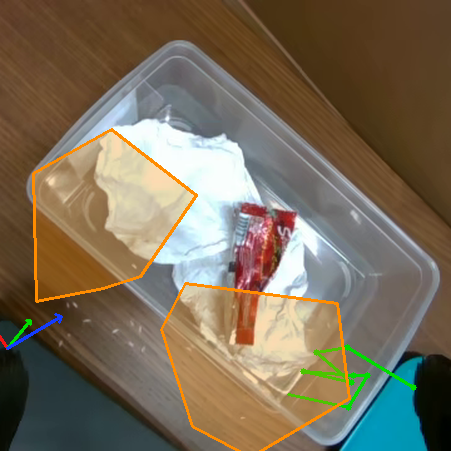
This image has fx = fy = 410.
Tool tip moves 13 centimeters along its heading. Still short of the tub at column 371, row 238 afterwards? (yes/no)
yes
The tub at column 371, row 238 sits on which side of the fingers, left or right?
right
